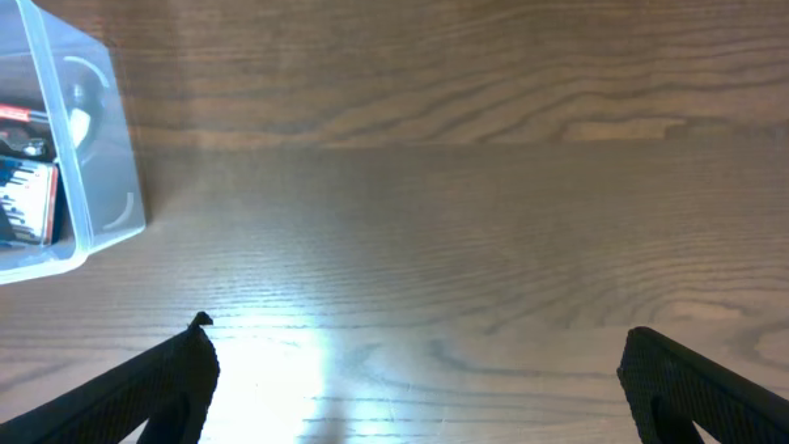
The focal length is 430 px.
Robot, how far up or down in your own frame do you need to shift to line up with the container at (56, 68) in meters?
0.040 m up.
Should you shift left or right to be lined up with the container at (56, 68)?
Left.
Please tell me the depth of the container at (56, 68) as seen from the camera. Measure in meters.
About 0.269 m.
